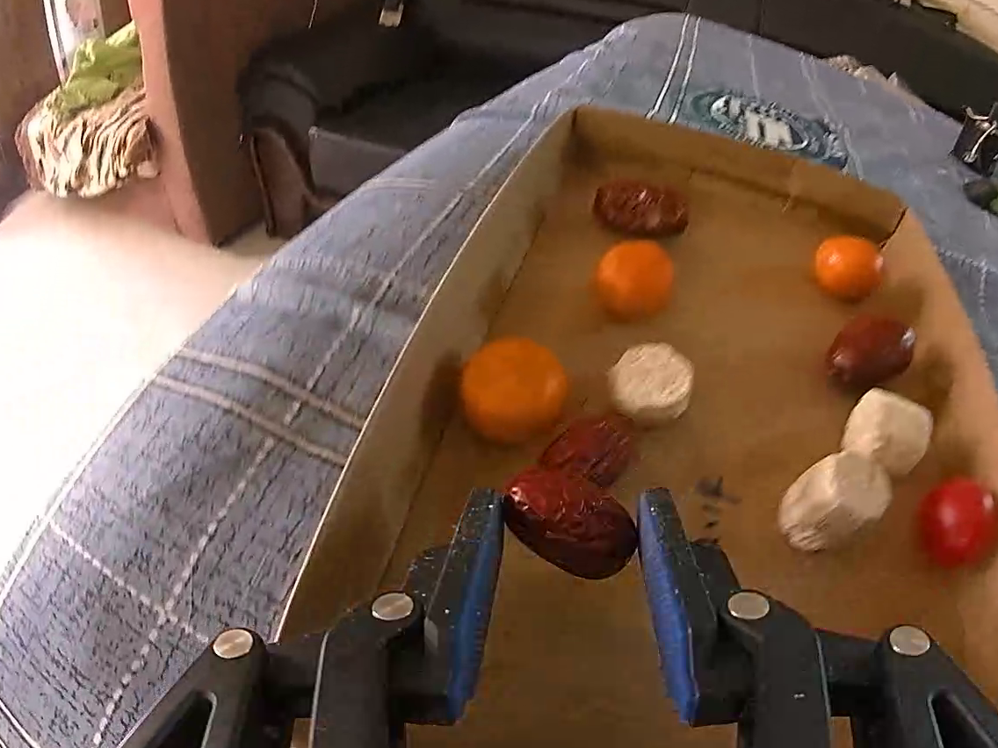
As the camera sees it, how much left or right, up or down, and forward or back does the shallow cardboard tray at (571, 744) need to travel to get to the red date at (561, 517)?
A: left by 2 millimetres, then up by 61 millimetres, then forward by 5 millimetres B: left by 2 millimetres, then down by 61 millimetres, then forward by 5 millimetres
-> A
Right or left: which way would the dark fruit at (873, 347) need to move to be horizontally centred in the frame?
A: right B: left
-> B
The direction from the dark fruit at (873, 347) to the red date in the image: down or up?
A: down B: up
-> A
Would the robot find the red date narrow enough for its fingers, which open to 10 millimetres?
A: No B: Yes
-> A
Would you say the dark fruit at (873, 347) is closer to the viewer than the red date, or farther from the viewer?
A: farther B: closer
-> A
